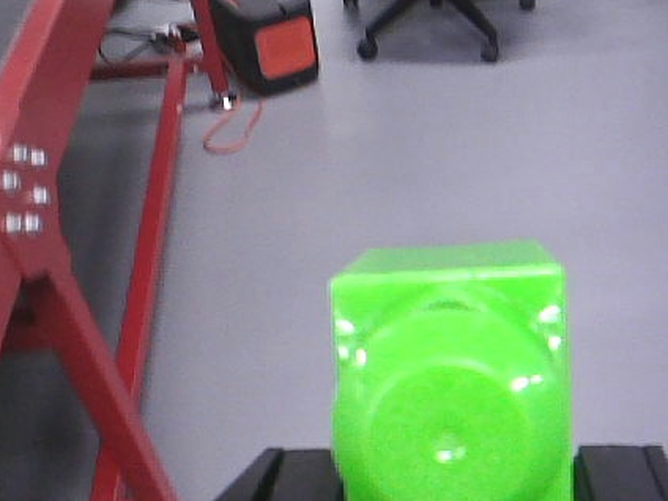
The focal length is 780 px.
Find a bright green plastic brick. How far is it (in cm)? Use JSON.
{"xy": [452, 402], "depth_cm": 9.5}
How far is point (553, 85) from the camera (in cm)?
225.0
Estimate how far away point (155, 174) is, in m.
1.722
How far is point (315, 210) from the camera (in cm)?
185.0
